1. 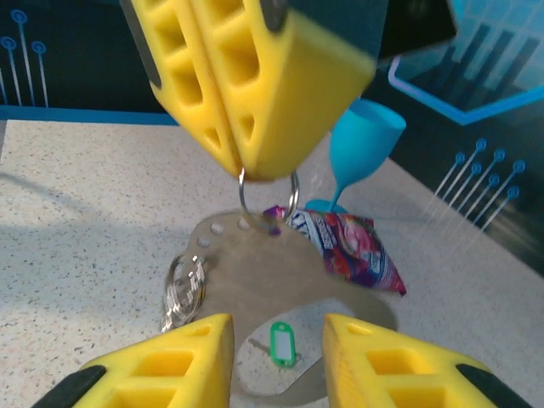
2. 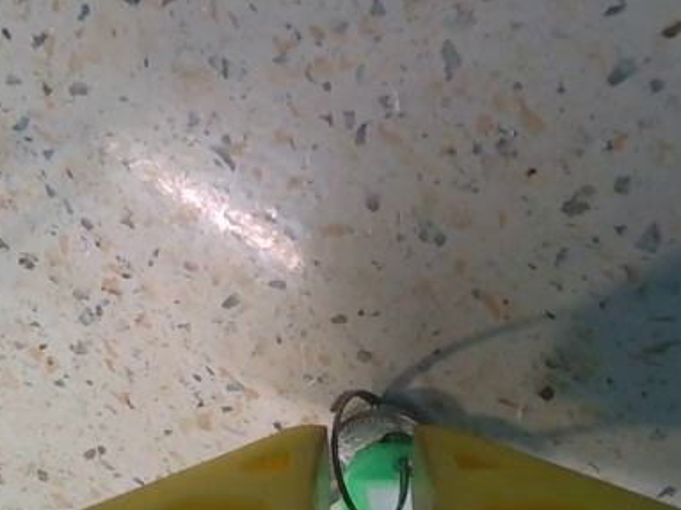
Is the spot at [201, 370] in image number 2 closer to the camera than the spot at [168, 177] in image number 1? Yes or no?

yes

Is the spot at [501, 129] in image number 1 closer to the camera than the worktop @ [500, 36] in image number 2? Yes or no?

no

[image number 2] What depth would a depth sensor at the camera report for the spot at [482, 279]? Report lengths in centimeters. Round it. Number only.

9

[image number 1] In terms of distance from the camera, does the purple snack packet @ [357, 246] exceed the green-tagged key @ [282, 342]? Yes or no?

yes

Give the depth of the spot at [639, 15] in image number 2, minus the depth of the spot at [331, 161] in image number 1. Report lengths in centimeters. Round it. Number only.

-37

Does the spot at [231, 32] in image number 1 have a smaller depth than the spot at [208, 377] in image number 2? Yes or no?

yes

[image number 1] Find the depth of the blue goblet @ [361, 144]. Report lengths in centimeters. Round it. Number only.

39

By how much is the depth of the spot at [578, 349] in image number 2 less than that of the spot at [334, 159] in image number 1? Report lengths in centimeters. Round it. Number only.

34

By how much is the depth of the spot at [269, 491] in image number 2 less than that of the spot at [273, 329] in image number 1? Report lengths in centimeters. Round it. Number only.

25

